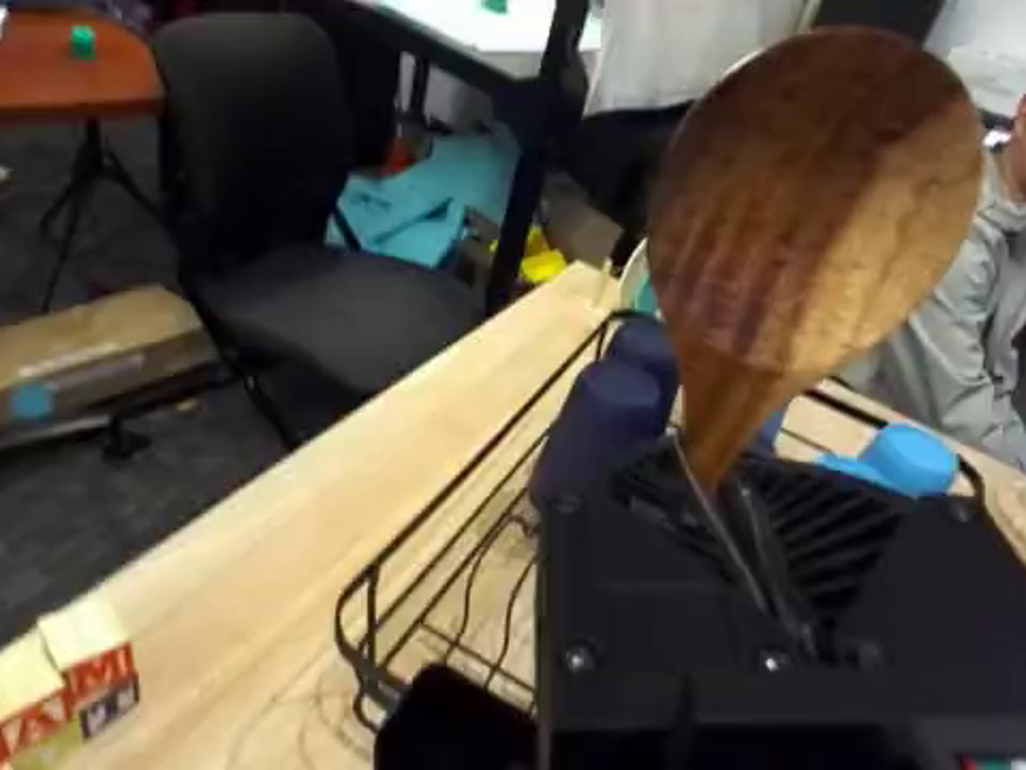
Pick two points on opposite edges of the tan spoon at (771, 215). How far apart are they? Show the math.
Actual size: about 6.9 cm
Opposite edges: (685, 120), (882, 339)
Size in the image = sqrt((882 - 685)^2 + (339 - 120)^2) = 295 px
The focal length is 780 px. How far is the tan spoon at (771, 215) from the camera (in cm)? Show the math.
Distance = focal length * actual size / size in the image = 780 * 6.9 / 295 = 18.2 cm
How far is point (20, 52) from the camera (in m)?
1.32
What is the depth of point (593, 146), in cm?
209.0
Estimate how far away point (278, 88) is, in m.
1.36
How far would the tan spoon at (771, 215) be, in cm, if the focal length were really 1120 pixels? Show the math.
Distance = focal length * actual size / size in the image = 1120 * 6.9 / 295 = 26.2 cm
